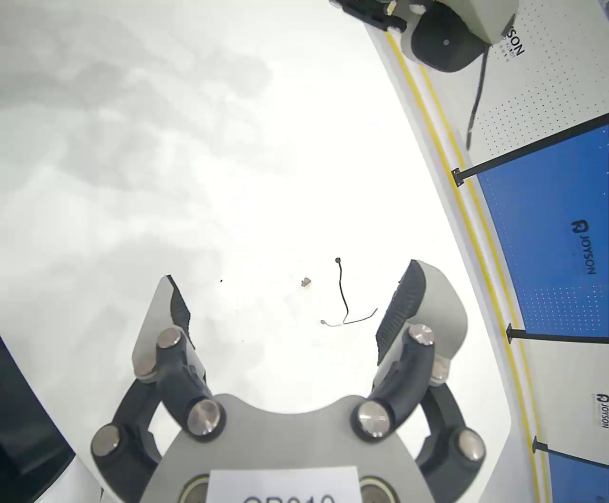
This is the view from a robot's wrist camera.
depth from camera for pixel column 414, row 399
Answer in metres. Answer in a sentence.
In this image, the depth of pixel column 414, row 399 is roughly 0.063 m.
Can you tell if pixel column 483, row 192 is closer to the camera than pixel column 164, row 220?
Nope.
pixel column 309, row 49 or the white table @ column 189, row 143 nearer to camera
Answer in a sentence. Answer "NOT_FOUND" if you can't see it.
Of pixel column 309, row 49 and the white table @ column 189, row 143, the camera is closer to the white table @ column 189, row 143.
